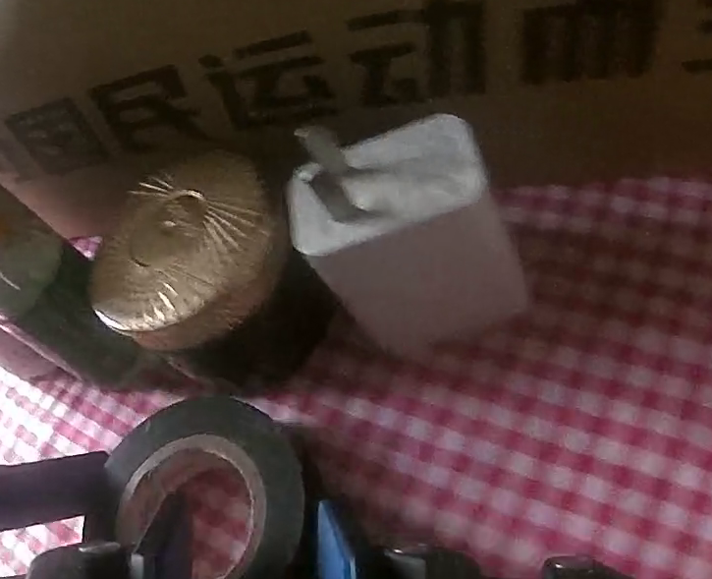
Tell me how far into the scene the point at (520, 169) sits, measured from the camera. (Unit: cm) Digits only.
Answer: 18.8
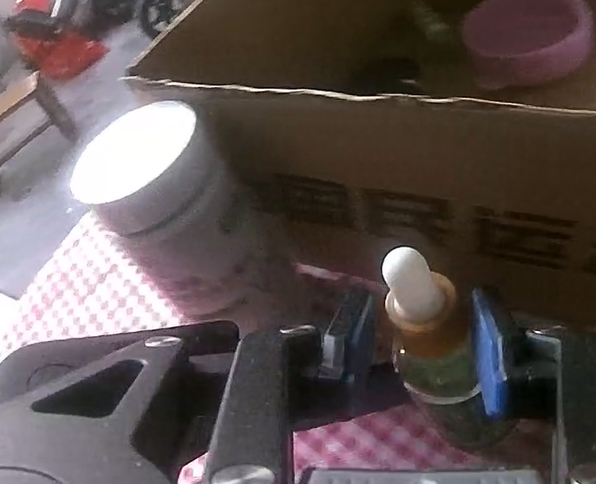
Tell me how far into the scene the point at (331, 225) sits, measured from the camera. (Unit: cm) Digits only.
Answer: 23.1
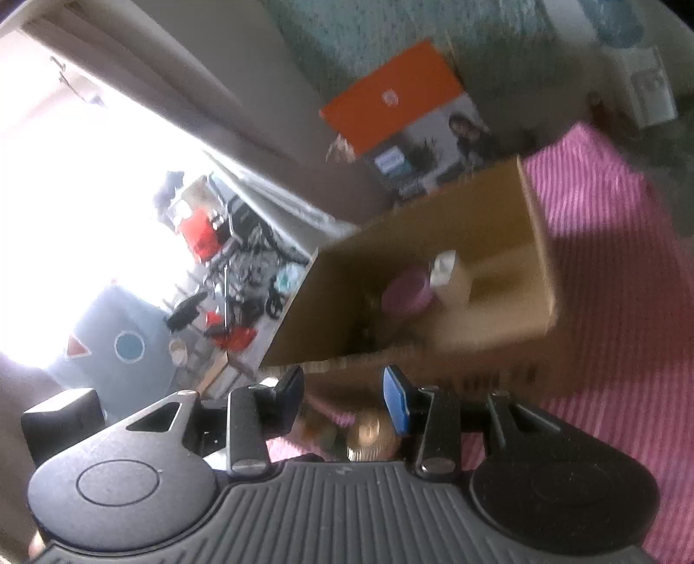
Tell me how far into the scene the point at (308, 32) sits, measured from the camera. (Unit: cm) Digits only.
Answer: 122.5
